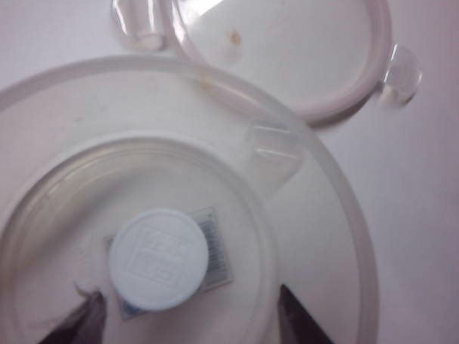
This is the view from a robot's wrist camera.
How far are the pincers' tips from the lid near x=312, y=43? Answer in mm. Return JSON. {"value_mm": 187}
